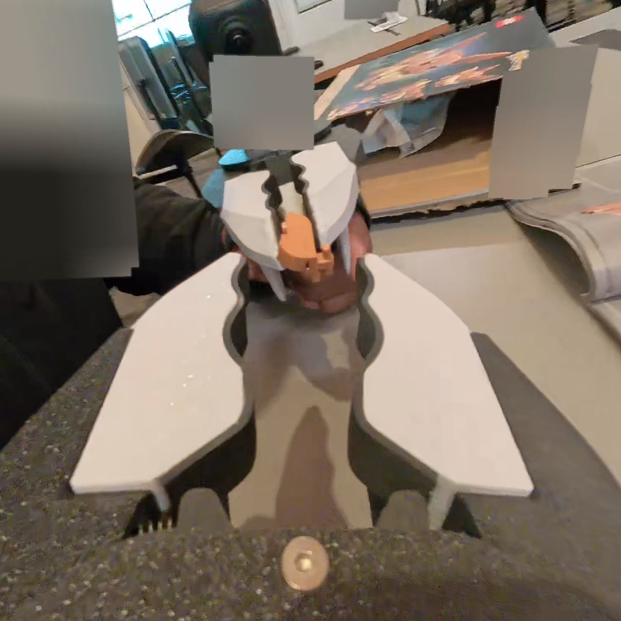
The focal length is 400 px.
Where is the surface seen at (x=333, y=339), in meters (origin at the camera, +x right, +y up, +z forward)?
(0.016, -0.019, 0.280)

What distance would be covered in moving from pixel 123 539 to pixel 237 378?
1.27 inches

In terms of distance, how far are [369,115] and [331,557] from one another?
45.5 centimetres

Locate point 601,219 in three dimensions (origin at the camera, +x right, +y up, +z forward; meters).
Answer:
(0.164, 0.052, 0.225)

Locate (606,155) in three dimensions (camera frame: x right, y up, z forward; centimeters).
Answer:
(24.8, 13.1, 33.1)

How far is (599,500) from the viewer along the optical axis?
0.209ft

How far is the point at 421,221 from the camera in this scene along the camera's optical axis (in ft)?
1.158

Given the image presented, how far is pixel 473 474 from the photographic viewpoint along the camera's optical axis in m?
0.066

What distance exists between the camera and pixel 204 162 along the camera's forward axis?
3566 mm

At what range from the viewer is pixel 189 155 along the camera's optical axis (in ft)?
1.774

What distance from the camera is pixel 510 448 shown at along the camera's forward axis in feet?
0.231

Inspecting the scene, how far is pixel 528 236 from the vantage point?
292 mm

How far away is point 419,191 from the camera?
0.387m

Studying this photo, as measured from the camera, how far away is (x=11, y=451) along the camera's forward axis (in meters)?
0.066
